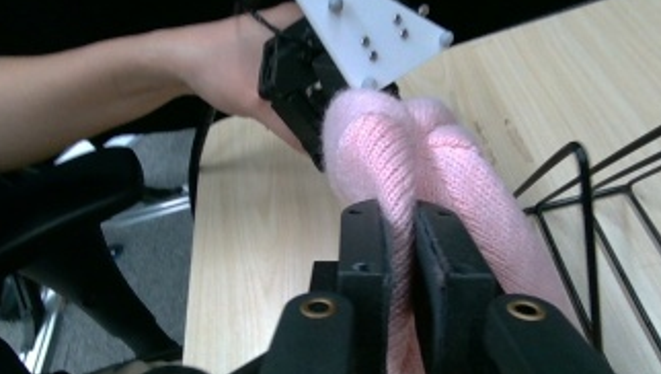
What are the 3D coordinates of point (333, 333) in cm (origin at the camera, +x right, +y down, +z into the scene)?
(0.1, 2.1, 6.3)

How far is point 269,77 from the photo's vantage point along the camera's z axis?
0.786ft

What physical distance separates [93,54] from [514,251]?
0.30 meters

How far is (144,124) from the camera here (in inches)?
50.01

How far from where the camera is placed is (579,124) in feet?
1.13

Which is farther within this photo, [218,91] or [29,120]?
[29,120]

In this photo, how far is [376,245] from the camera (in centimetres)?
8.3

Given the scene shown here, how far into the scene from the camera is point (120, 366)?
0.48m

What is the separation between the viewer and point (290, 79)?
0.765 ft

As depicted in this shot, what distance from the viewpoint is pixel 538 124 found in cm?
35.6

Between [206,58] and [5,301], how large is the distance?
1.31 metres

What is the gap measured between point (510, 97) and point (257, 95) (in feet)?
0.77

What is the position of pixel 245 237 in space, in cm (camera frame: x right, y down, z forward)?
(-7.0, 4.2, 37.3)

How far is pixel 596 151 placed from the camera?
326mm

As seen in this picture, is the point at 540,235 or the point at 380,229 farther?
the point at 540,235

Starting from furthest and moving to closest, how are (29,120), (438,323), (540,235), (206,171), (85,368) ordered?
(85,368)
(206,171)
(29,120)
(540,235)
(438,323)

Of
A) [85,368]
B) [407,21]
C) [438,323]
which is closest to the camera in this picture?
[438,323]

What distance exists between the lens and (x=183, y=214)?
132.4cm

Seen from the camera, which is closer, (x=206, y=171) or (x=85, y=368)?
(x=206, y=171)

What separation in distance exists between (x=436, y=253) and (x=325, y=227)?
27.7cm

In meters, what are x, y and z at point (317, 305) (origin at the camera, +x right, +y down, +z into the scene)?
(-0.002, 0.019, 0.070)

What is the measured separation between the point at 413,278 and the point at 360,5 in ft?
0.45

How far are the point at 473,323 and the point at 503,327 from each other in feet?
0.04
